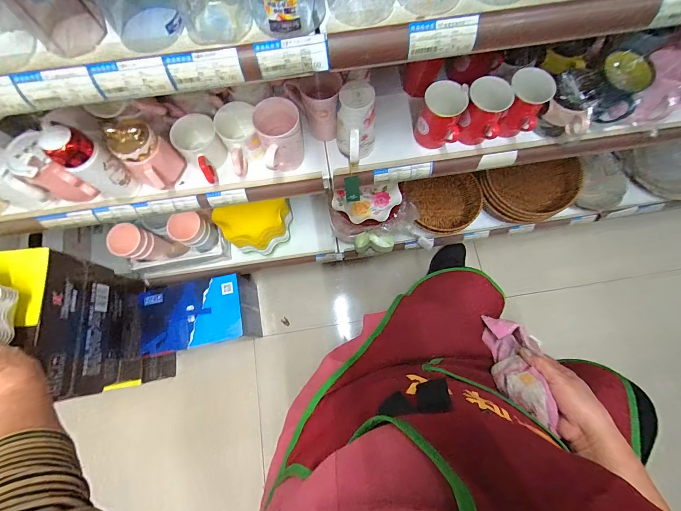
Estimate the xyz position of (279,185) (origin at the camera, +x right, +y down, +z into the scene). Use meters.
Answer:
(-0.126, -0.144, 0.636)

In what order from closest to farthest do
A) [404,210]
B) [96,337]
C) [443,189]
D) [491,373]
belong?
[491,373] → [96,337] → [404,210] → [443,189]

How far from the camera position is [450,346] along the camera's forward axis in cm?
47.9

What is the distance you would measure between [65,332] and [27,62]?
18.05 inches

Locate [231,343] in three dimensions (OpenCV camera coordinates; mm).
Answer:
(-357, 288, 1007)

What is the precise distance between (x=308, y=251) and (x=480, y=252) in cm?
102.7

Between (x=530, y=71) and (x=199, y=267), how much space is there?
89.8 cm

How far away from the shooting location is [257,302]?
40.68 inches

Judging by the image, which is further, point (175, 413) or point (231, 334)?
point (175, 413)

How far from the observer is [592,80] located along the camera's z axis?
56.8 cm

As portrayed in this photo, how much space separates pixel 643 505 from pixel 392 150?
1.950 feet

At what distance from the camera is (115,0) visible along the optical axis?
0.340m

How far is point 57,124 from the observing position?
49.3 centimetres

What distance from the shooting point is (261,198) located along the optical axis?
0.642 meters

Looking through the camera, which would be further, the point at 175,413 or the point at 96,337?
the point at 175,413

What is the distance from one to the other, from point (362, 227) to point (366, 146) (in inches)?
10.20

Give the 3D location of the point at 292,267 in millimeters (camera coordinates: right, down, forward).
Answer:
(-163, 41, 1039)

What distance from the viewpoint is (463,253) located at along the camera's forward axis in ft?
3.488

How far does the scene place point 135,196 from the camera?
62.2 centimetres

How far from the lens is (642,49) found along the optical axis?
22.11 inches

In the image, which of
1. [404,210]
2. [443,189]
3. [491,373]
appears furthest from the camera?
[443,189]

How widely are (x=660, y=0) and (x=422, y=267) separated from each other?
801 mm

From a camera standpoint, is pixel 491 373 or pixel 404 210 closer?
pixel 491 373
